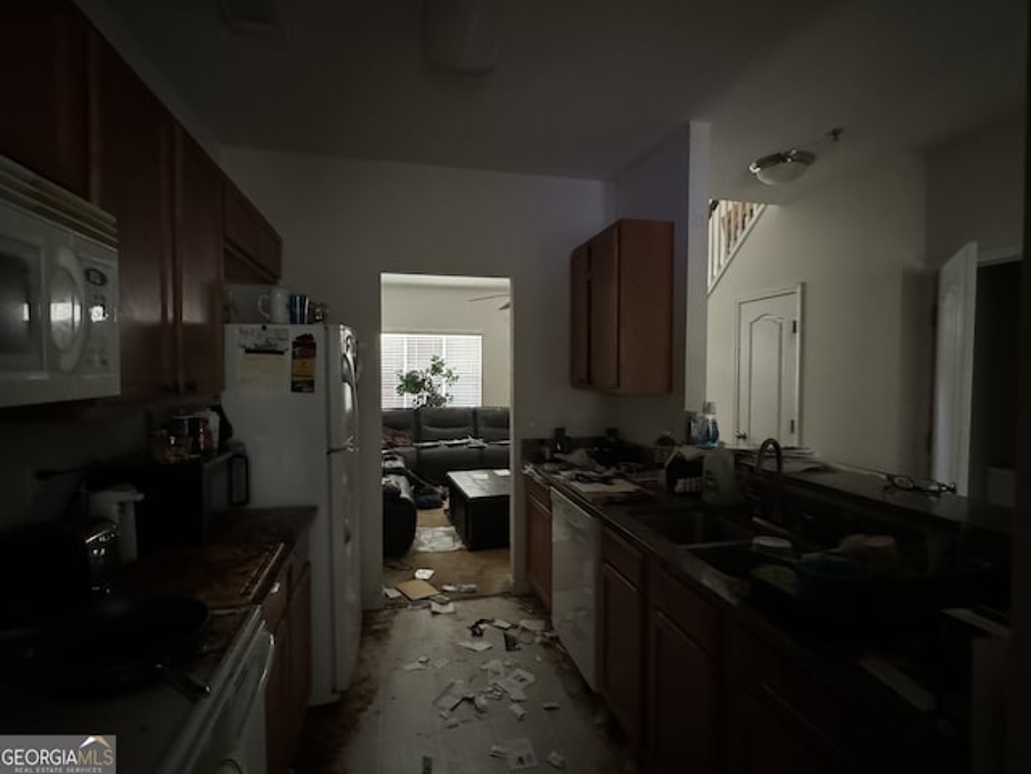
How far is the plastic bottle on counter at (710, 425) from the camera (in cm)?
253.1
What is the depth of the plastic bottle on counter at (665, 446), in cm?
266.4
